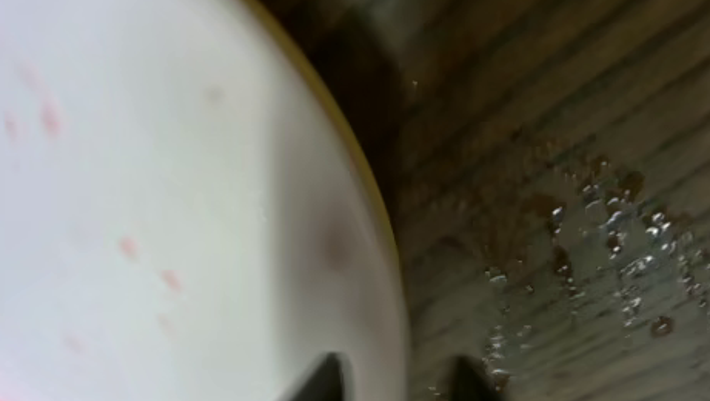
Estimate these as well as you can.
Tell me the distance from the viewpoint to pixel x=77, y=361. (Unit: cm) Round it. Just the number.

16

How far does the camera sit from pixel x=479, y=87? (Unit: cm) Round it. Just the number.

10

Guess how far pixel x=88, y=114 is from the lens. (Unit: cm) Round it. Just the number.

12

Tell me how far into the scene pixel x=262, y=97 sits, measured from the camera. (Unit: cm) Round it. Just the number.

11

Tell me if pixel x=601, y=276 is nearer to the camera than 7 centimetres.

No

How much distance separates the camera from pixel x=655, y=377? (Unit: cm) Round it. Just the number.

13

